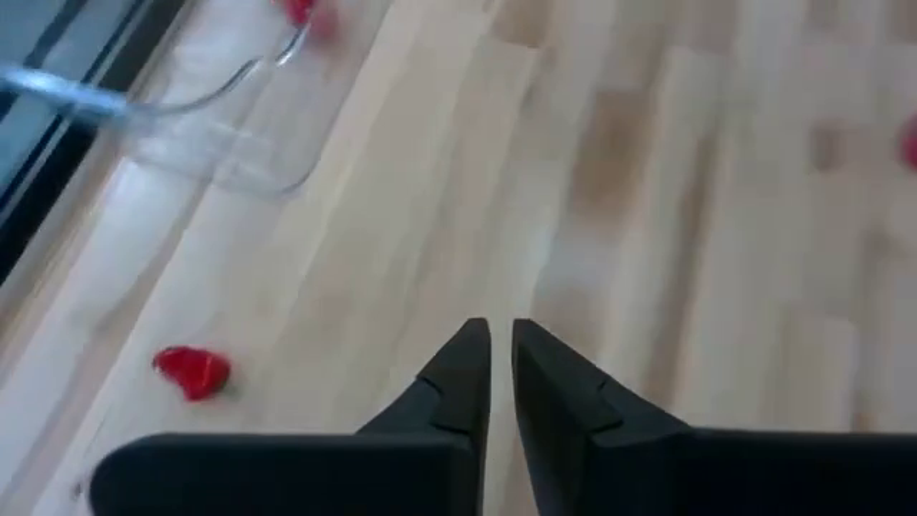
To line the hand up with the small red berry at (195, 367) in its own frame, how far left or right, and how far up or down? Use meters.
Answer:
left 0.154 meters; down 0.083 meters
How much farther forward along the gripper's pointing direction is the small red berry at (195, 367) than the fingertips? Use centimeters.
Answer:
11.7 centimeters
